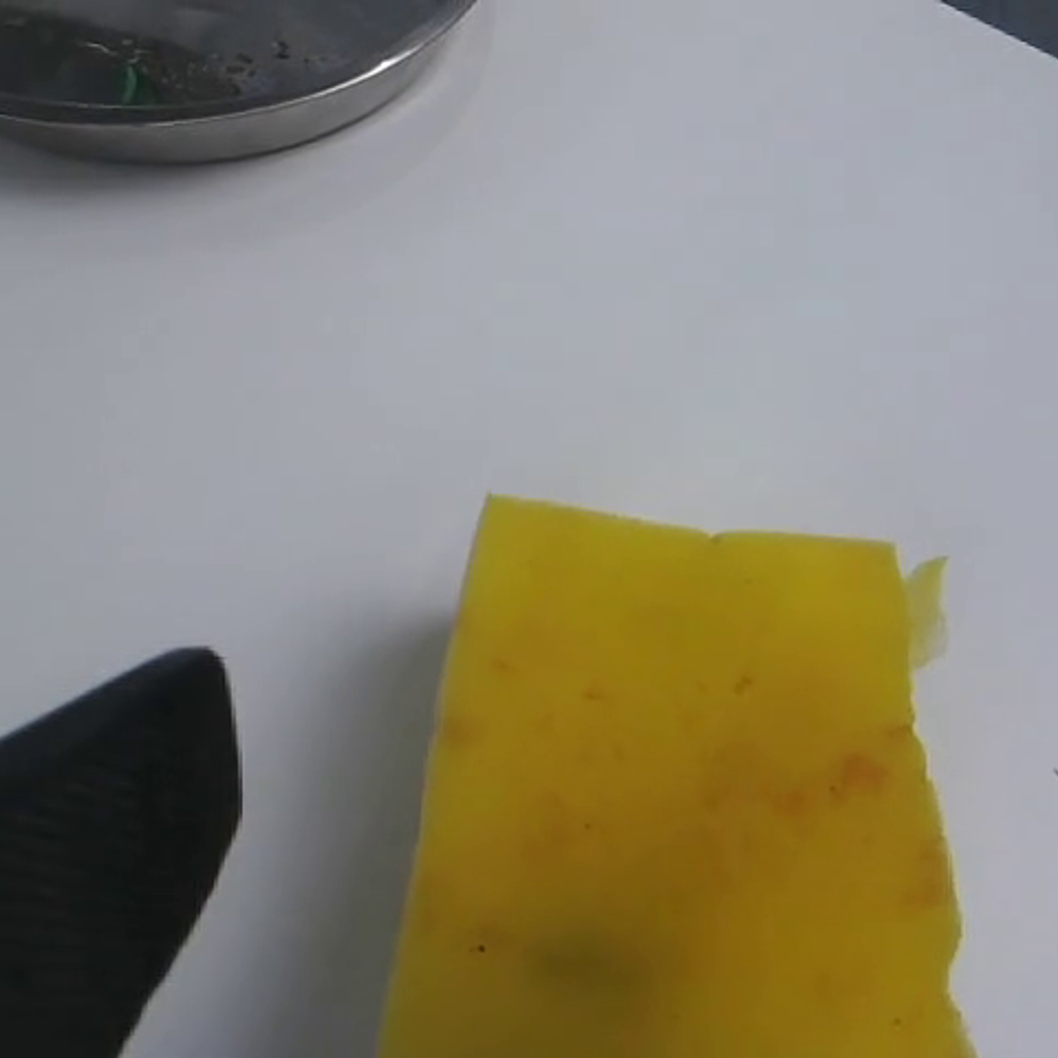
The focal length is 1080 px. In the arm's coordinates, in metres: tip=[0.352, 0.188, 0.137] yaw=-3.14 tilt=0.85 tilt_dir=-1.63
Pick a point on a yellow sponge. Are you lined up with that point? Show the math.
Yellow sponge: pixel (684, 849)
Going straight down, the gripper lands at: (623, 905)
Gap right in the image ≈ 0.012 m
Gap up in the image ≈ 0.010 m
Image right, in the arm's axes = (cos(yaw), sin(yaw)) = (cos(-3.14), sin(-3.14)) = (-1.000, -0.002)
Image up, in the arm's axes = (-sin(yaw), cos(yaw)) = (0.002, -1.000)
Move = gap right × image right + gap up × image up = 0.012 × (-1.000, -0.002) + 0.010 × (0.002, -1.000) = (-0.012, -0.010) m
Goal = tip + move = (0.352, 0.188) + (-0.012, -0.010) = (0.340, 0.178) m
Length of the move = √((-0.012)² + (-0.010)²) = 0.016 m
Lined up (within 0.02 m)? 0.016 < 0.02, so yes
